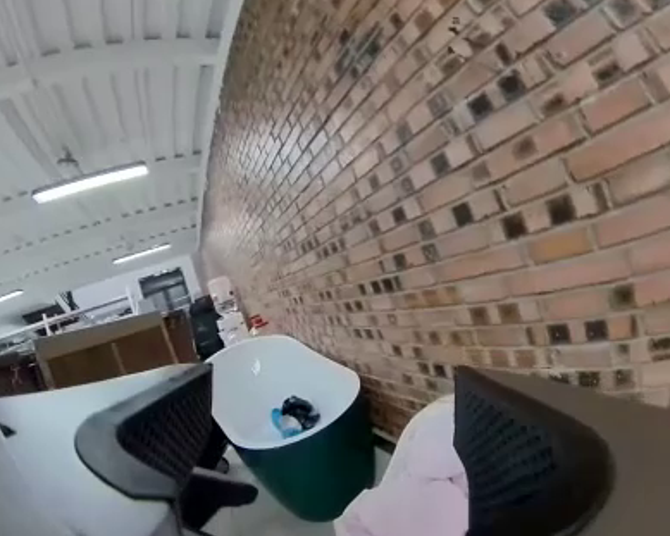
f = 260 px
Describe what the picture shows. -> A gripper camera looks along a brick wall in a large indoor space, with a two-tone tub standing between the gripper's fingers.
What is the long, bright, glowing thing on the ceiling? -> A strip light
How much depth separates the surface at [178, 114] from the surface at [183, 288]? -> 3.67 m
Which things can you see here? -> A brick wall, a tub with some items in it, ceiling lights, two black gripper fingers and some pale pink fabric are in view.
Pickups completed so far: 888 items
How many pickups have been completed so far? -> 888 items
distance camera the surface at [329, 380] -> 1.35 m
